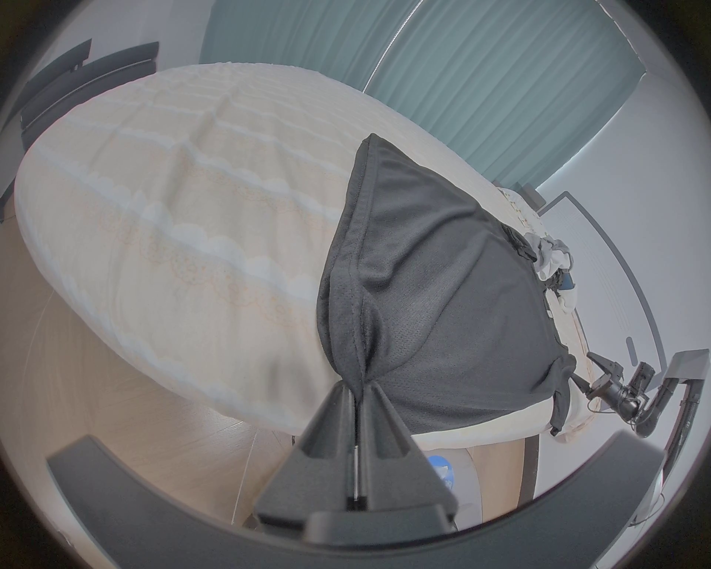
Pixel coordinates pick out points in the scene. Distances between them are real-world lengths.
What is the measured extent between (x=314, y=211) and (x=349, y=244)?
42mm

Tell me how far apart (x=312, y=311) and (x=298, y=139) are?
0.221 m

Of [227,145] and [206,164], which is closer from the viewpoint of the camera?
[206,164]

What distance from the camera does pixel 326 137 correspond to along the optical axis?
0.767 ft

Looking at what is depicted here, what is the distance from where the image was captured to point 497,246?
33.8cm

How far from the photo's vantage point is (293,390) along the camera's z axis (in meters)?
0.094

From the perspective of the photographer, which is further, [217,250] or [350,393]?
[217,250]

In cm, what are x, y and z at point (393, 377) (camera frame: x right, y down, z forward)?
(2.5, 6.1, 11.7)

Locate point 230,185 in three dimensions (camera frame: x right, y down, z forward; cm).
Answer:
(-9.8, -7.8, 12.5)

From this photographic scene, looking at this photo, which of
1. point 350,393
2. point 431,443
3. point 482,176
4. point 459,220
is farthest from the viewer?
point 482,176

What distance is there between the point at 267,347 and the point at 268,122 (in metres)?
0.277

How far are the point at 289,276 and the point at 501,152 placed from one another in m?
1.989

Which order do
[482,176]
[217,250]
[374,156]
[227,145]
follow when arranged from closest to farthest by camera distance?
[217,250]
[227,145]
[374,156]
[482,176]

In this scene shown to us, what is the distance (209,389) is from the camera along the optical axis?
8.0cm

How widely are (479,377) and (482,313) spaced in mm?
77

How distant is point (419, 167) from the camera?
30.7 cm

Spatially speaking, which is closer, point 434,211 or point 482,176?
point 434,211

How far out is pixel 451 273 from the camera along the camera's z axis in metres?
0.195

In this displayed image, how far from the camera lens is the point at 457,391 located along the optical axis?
0.132 metres

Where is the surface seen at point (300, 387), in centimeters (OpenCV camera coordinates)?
(-3.0, 5.6, 9.5)

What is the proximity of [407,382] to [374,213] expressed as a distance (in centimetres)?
15.1

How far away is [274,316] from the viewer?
0.330 ft

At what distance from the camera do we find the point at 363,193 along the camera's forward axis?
0.187 m
